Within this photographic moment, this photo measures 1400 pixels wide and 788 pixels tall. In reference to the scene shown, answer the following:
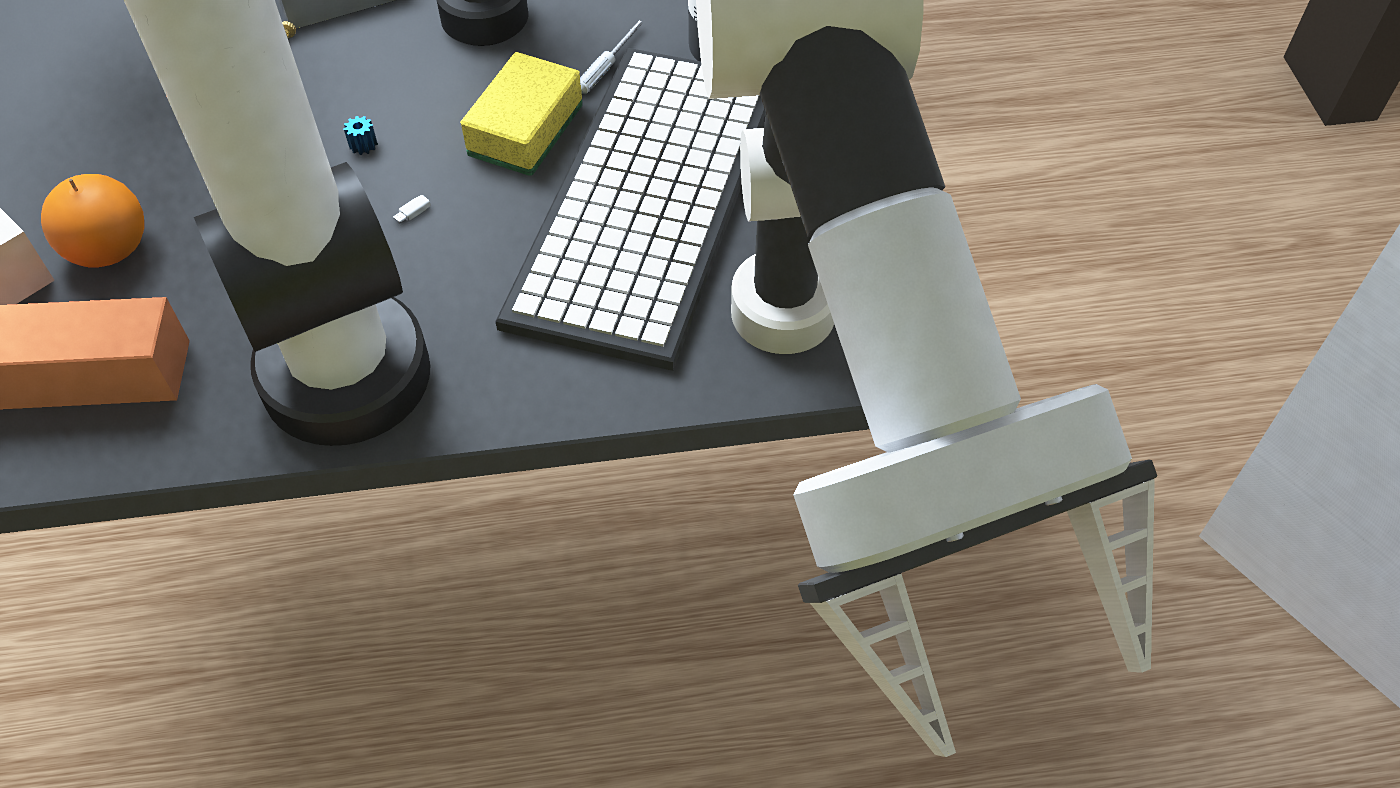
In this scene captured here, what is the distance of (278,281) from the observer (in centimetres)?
74.3

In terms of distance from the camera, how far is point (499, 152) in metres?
0.993

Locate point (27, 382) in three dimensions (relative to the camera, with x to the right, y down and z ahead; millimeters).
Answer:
(-444, -8, 851)

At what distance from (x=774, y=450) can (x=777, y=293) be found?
856 mm

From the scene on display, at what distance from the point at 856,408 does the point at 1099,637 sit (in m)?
0.826

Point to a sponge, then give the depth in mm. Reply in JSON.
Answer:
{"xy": [522, 113], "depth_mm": 989}

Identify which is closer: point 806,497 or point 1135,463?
point 806,497

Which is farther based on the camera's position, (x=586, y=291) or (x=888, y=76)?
(x=586, y=291)

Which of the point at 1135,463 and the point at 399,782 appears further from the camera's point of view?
the point at 399,782

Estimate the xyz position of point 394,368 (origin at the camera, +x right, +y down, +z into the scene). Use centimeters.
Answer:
(-20.2, -1.7, 85.1)

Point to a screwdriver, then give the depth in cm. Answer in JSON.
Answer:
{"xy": [603, 64], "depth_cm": 105.9}

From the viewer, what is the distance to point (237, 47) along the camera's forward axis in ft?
2.054

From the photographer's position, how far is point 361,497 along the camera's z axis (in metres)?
1.670

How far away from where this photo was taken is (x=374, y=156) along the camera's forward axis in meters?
1.014

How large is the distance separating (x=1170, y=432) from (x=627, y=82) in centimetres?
101.7

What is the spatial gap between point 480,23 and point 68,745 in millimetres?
986

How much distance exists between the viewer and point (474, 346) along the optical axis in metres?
0.905

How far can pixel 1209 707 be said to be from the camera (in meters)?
1.503

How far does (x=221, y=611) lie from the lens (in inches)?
62.10
